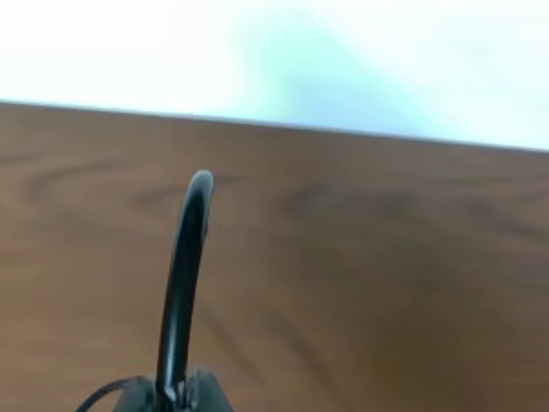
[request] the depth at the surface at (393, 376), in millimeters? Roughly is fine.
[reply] Depth: 481 millimeters.
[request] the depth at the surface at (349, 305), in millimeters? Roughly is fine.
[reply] Depth: 508 millimeters.
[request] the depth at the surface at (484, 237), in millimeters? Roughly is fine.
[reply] Depth: 560 millimeters.
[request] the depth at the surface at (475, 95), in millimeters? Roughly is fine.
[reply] Depth: 559 millimeters.
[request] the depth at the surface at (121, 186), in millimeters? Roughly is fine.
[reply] Depth: 542 millimeters.
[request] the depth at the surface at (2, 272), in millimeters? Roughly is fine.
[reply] Depth: 481 millimeters.
